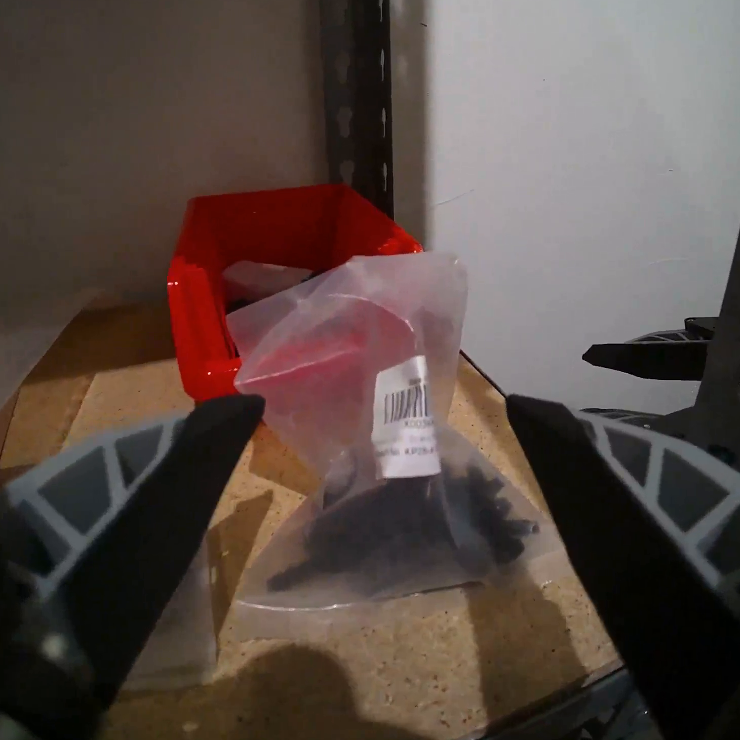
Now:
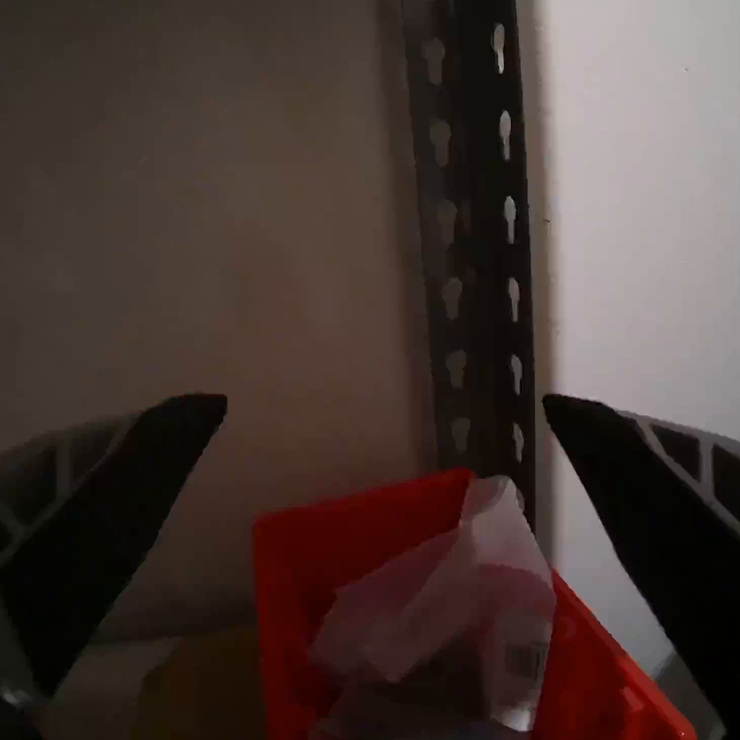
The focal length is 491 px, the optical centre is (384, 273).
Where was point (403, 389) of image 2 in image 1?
[307, 138]
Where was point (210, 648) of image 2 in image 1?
[159, 307]
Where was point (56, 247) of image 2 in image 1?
[67, 9]
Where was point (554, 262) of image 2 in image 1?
[429, 58]
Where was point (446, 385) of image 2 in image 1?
[337, 134]
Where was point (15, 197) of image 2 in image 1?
out of view
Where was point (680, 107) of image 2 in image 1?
out of view
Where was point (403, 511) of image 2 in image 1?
[296, 205]
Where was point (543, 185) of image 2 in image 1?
out of view
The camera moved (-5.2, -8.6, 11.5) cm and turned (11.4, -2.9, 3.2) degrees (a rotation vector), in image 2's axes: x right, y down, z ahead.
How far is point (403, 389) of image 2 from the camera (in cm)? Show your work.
Same point in image 1: (307, 138)
Lens distortion: small
With the camera's turn undone = (307, 138) rotated by (-11.4, 2.9, -3.2) degrees = (330, 243)
Shift in y = 243 - 389 = -146 px
Pixels from centre = 243 - 273 = -30 px
Depth = (focal length × move down - pixels from centre × move ahead) / shift = (491 × (-8.6) - (-30) × 11.5) / (-146) = (-4222.6 - (-345)) / (-146) = -3877.6 / (-146) = 26.6 cm
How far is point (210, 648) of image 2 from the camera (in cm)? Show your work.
Same point in image 1: (159, 307)
Lens distortion: too large to triangulate
Depth by eye ≈ 21.7 cm
